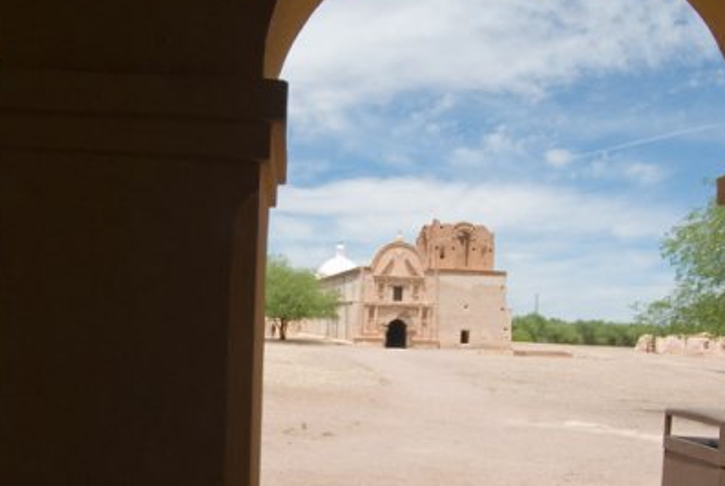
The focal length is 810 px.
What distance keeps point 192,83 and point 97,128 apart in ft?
1.07

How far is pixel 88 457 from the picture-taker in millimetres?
2450

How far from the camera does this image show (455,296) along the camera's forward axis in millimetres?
53736

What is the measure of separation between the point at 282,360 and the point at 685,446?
917 inches

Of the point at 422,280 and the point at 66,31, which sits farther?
the point at 422,280

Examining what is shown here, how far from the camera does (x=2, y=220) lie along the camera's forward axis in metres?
2.49

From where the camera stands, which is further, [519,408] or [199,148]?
[519,408]

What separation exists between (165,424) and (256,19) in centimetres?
131

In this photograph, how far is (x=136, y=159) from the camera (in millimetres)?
2556

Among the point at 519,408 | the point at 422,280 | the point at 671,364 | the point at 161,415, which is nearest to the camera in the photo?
the point at 161,415

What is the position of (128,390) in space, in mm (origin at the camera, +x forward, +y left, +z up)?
(2479, 729, -461)

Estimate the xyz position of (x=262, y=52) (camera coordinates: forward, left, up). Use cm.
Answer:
(264, 32, 59)

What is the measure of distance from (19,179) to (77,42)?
1.56ft

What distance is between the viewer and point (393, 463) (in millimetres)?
11830

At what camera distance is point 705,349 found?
47.6m

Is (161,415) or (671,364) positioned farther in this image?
(671,364)

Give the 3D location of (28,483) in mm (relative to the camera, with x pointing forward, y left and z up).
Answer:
(2431, 1036, -745)

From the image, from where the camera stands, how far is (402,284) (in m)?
54.3

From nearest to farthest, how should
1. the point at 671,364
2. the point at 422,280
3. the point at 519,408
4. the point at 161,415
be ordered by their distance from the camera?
1. the point at 161,415
2. the point at 519,408
3. the point at 671,364
4. the point at 422,280

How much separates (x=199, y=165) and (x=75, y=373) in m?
0.75

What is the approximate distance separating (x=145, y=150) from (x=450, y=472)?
956cm

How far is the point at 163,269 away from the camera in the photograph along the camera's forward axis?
2523mm

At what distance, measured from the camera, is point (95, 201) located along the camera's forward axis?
2.53 metres
